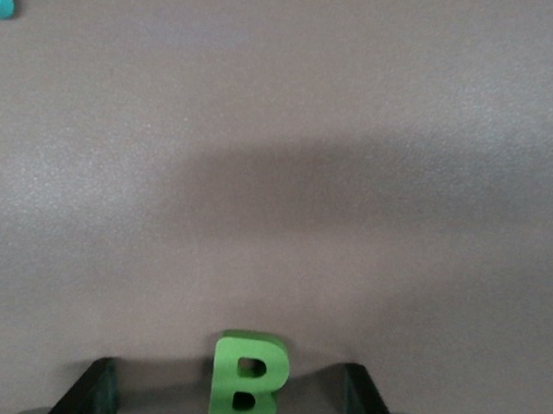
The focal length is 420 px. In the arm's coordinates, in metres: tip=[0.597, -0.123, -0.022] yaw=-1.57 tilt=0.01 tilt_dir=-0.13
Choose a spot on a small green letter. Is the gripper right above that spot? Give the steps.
Small green letter: at (251, 360)
Where the gripper would land: (229, 387)
Gap right in the image: about 0.009 m
Gap up in the image: about 0.019 m
Image right, in the arm's axes = (cos(yaw), sin(yaw)) = (cos(-1.57), sin(-1.57)) = (0.001, -1.000)
Image up, in the arm's axes = (-sin(yaw), cos(yaw)) = (1.000, 0.001)
Move = gap right * image right + gap up * image up = 0.009 * (0.001, -1.000) + 0.019 * (1.000, 0.001) = (0.019, -0.009) m
New position = tip + move = (0.597, -0.123) + (0.019, -0.009) = (0.616, -0.132) m
Distance to move = sqrt(0.019^2 + (-0.009)^2) = 0.021 m
Lined up (within 0.02 m)? 0.021 >= 0.02, so no
